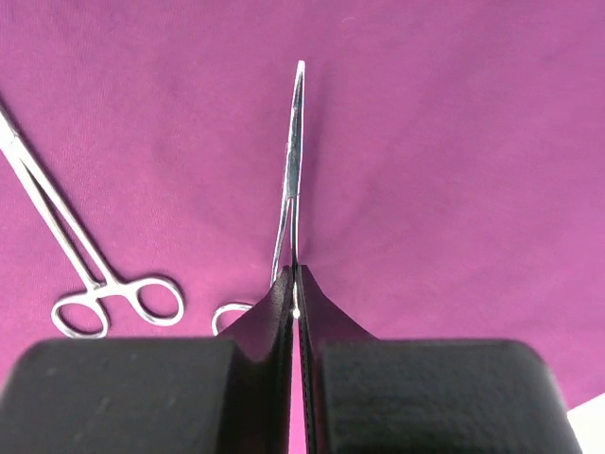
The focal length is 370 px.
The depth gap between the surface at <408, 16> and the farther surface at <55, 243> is 1.1 inches.
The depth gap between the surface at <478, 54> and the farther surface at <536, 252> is 1.6 inches.
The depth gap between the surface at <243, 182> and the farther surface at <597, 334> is 2.1 inches.
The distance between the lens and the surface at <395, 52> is 4.7 inches.
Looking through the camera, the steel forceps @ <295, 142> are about 5.2 inches away.
